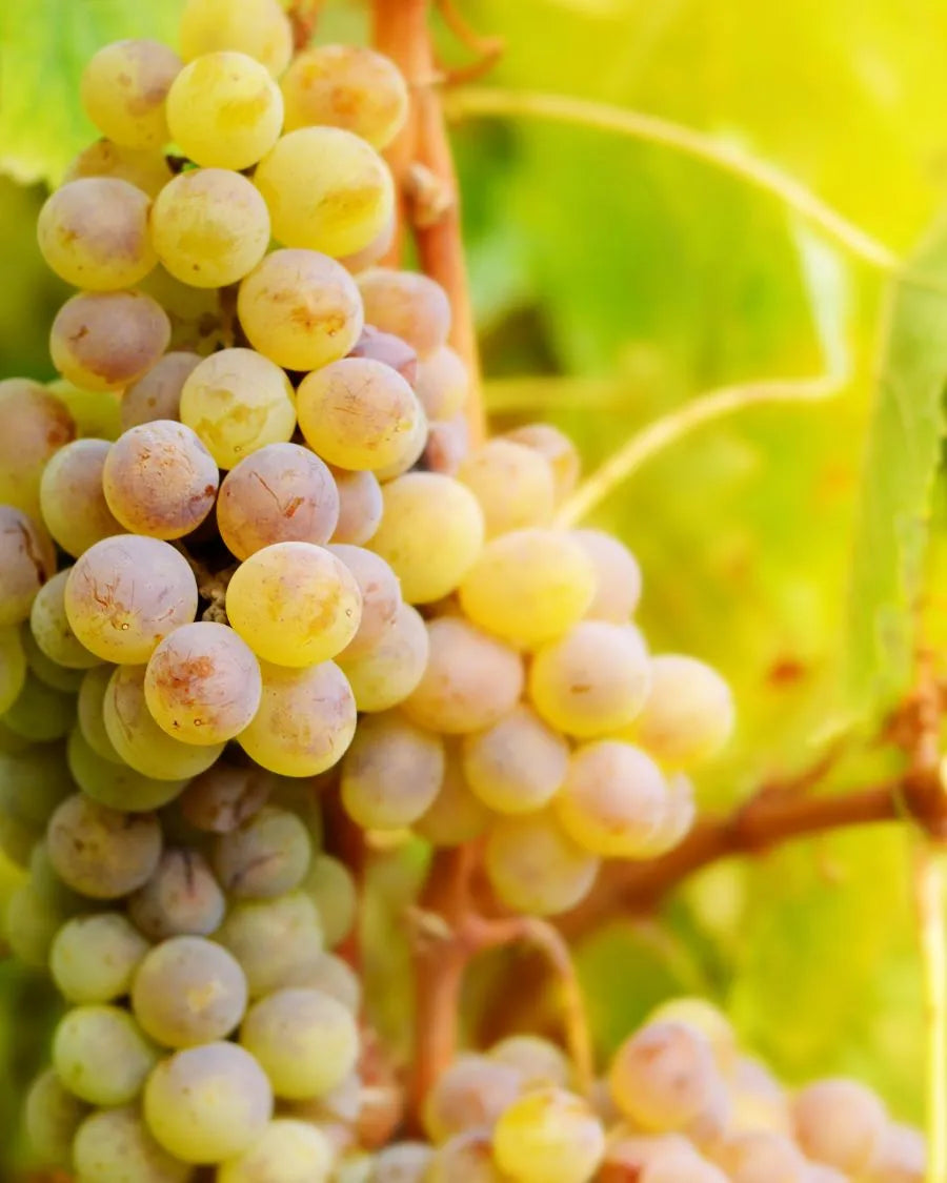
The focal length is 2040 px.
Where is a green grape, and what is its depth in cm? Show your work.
Position in the image: (325, 190)
Edge pixels: (264, 157), (386, 225)
Span in pixels = sqrt((386 - 264)**2 + (225 - 157)**2) = 140 px
True span ~ 1.6 cm
Depth = focal length * true span / span in pixels = 2040 * 1.6 / 140 = 23.3 cm
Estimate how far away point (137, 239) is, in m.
0.23
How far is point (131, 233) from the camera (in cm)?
23.1
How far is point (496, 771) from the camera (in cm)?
24.7
